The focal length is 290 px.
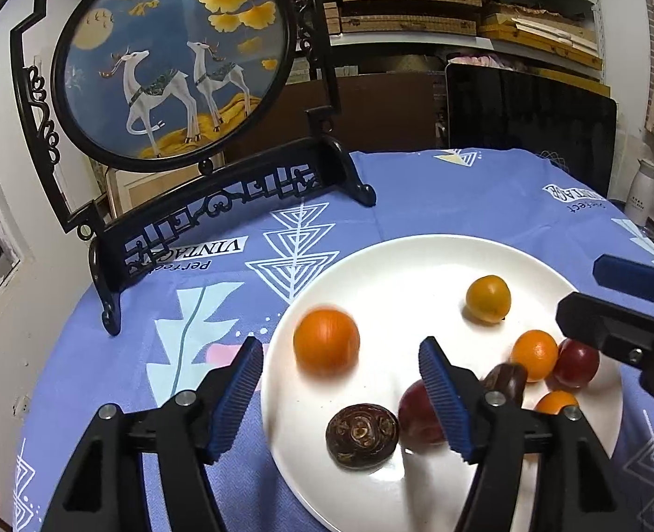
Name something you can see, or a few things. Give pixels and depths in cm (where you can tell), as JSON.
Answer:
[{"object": "black panel", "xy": [530, 121], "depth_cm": 80.0}, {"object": "white plate", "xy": [437, 245], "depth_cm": 24.5}, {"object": "orange", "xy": [326, 344], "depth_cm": 16.7}, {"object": "black carved stand", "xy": [176, 66], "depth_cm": 23.0}, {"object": "white jug", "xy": [643, 192]}]

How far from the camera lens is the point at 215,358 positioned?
0.220 meters

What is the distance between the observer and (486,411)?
0.064m

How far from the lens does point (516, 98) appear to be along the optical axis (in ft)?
2.493

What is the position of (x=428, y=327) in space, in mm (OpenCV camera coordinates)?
(78, 48, 209)

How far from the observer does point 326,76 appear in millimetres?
327

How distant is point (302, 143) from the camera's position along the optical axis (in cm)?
36.9

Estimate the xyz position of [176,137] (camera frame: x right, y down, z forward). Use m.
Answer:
(-0.176, -0.149, 0.276)

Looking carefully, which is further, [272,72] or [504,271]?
[272,72]

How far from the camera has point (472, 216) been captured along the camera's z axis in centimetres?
32.4

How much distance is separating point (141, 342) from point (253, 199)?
23.0 centimetres

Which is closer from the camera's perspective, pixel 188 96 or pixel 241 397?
pixel 241 397

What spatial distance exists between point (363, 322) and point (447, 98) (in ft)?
3.182

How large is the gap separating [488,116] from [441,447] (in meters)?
1.095

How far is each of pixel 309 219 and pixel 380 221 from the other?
0.305 ft

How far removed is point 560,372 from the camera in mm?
128

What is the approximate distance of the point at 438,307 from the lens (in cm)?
22.1

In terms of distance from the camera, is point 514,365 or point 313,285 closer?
point 514,365
